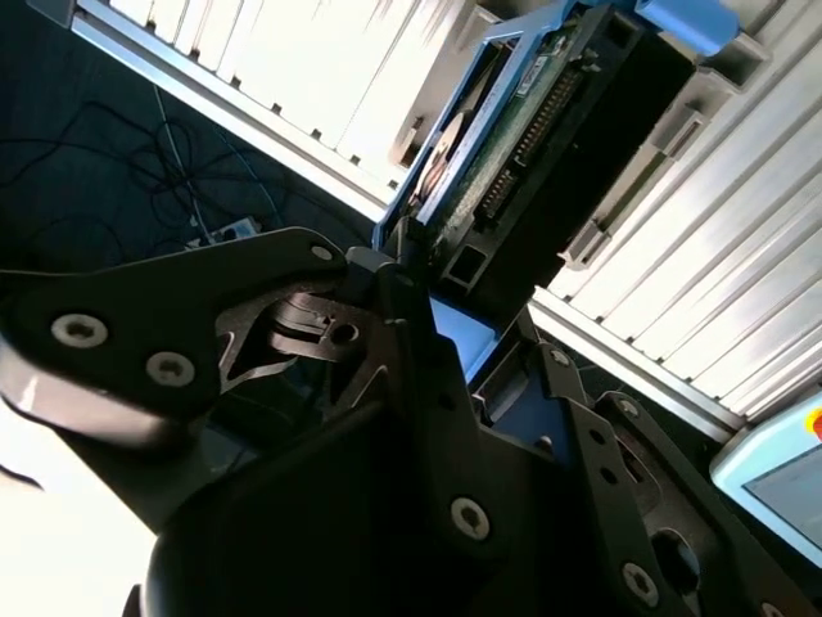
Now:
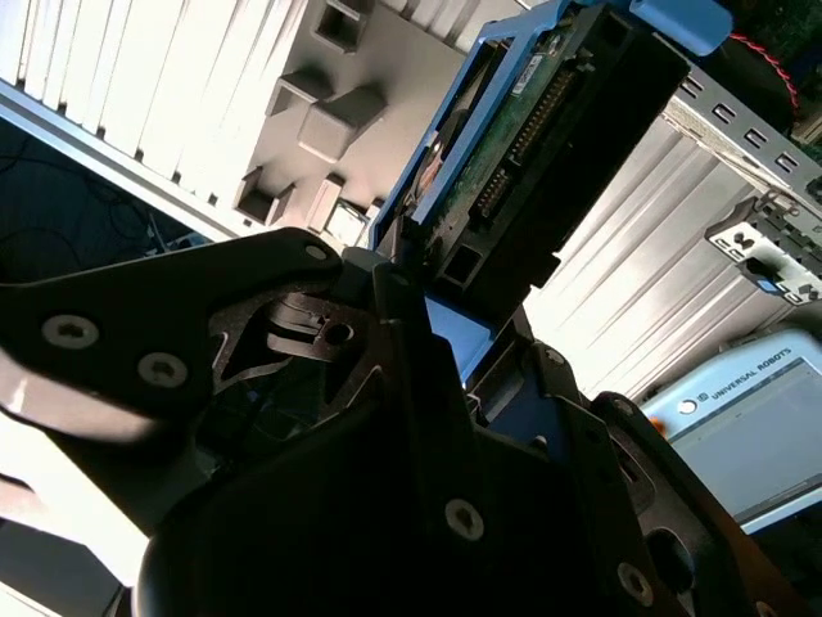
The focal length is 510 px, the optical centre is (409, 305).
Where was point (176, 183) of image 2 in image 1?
[316, 139]
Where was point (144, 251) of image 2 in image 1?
[186, 241]
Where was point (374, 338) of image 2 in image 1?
on the gripper
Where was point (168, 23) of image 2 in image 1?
out of view
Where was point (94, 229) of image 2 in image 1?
[135, 218]
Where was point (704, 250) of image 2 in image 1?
out of view
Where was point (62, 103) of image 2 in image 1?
[196, 47]
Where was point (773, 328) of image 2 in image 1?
out of view
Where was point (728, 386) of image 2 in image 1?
out of view
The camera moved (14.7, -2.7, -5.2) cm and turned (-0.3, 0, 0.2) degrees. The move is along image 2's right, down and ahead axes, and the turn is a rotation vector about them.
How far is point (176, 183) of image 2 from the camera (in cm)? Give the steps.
Match in image 1: (316, 139)
Lens distortion: small
Without the rotation = (316, 139) rotated by (0.3, 0, -0.2) degrees = (315, 136)
Parallax in x = 315 - 176 = 139 px
Pixels from centre = 315 - 409 = -94 px
Depth = (focal length * move right - pixels from centre * move ahead) / parallax = (510 * 14.7 - (-94) * (-5.2)) / 139 = (7497 - 488.8) / 139 = 7008.2 / 139 = 50.4 cm
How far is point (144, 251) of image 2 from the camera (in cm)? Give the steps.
Match in image 1: (186, 241)
Lens distortion: small
Without the rotation = (186, 241) rotated by (0.3, 0, -0.2) degrees = (186, 239)
Parallax in x = 186 - 144 = 42 px
Pixels from centre = 186 - 409 = -223 px
Depth = (focal length * move right - pixels from centre * move ahead) / parallax = (510 * 14.7 - (-223) * (-5.2)) / 42 = (7497 - 1159.6) / 42 = 6337.4 / 42 = 150.9 cm
